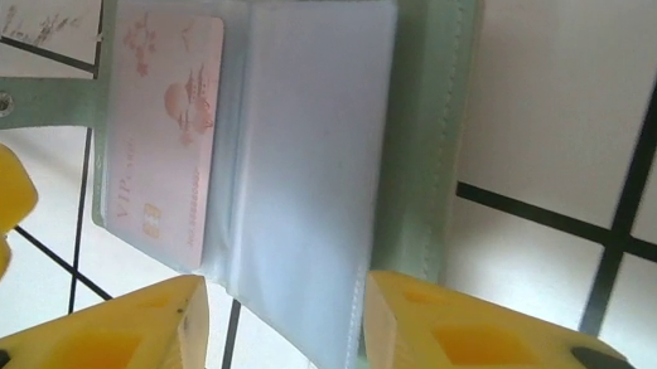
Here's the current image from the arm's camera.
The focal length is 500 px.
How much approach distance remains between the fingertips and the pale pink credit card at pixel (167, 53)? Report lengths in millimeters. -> 98
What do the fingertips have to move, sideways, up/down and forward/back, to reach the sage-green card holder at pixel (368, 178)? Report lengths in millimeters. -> right: 21 / up: 4 / forward: 35
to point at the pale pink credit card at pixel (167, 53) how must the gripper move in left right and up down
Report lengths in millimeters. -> left: 40 / up: 14
